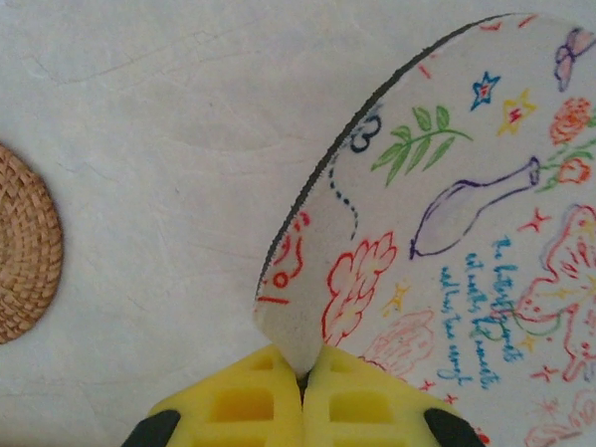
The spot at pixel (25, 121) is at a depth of 181 millimeters.
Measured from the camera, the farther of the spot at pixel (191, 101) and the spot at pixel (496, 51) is the spot at pixel (191, 101).
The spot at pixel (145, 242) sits 178 millimeters from the camera.
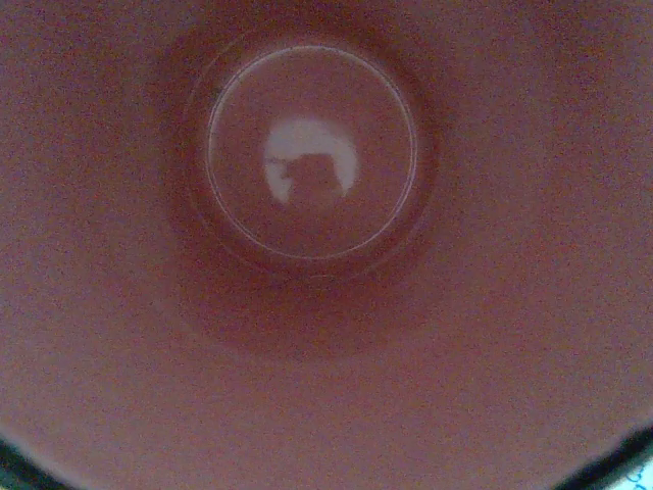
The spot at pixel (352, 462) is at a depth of 57 millimeters.
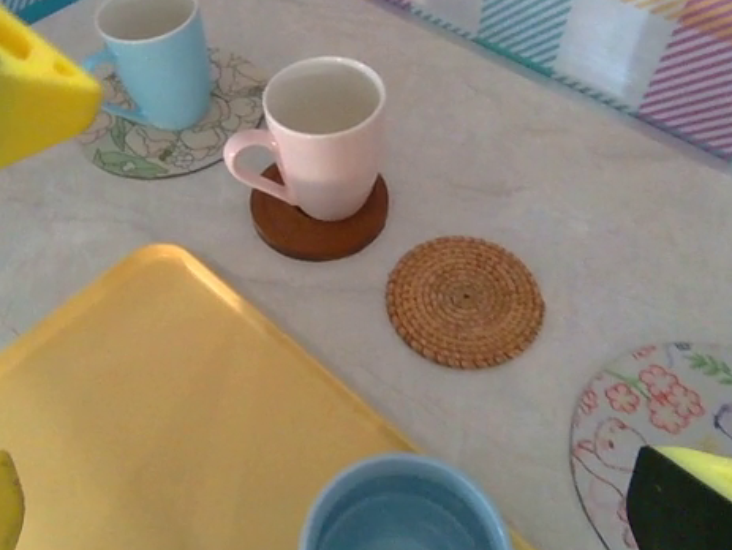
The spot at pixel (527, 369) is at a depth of 417 millimeters.
